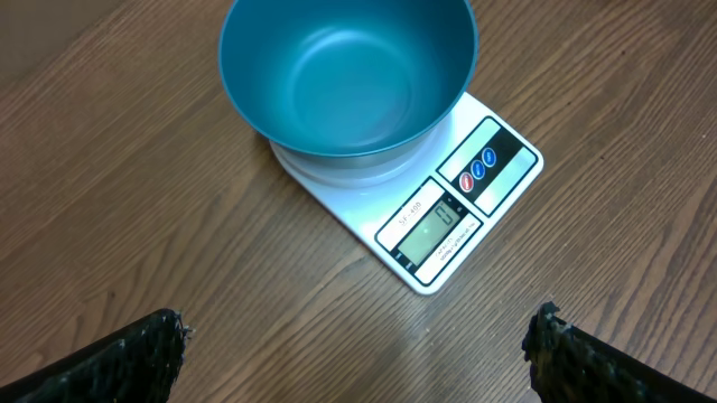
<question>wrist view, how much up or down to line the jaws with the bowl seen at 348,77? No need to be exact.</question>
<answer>up 33 millimeters</answer>
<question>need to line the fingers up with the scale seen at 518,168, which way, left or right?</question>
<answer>right</answer>
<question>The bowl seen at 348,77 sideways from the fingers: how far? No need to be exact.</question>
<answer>left 9 millimeters</answer>
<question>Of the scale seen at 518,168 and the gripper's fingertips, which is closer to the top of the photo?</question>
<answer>the scale seen at 518,168</answer>
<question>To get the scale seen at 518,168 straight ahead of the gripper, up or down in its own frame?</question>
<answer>down</answer>
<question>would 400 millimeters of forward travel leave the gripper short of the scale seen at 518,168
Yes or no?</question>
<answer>no</answer>
